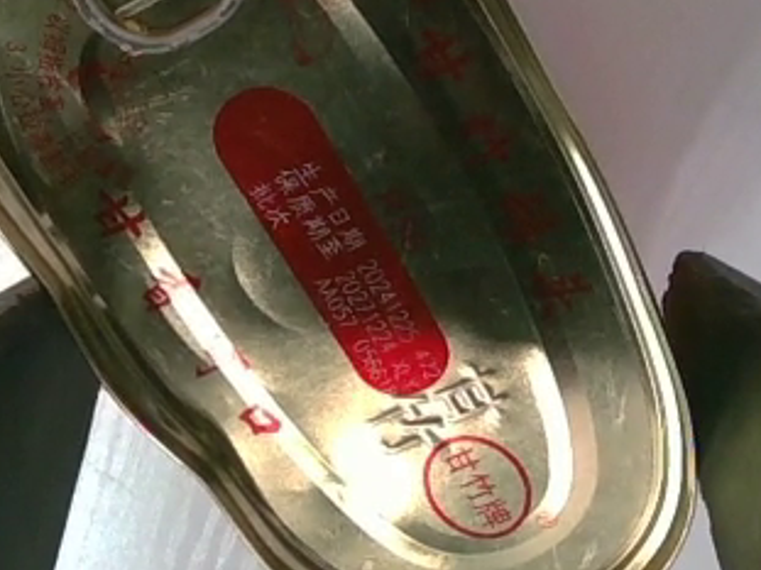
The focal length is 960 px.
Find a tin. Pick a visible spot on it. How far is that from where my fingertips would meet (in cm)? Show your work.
Where the fingertips would meet: at (387, 271), depth: about 14.9 cm
Tin: at (214, 52), depth: about 11.8 cm
Forward = object depth - fingertip depth = 11.8 - 14.9 = -3.1 cm
Right of the fingertips: about -2.1 cm
Down from the fingertips: about -3.0 cm
Distance = sqrt(forward^2 + right^2 + down^2) = sqrt((-3.1)^2 + (-2.1)^2 + (-3.0)^2) = 4.8 cm
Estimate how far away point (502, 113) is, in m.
0.119
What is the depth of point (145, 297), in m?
0.130
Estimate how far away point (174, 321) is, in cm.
13.2
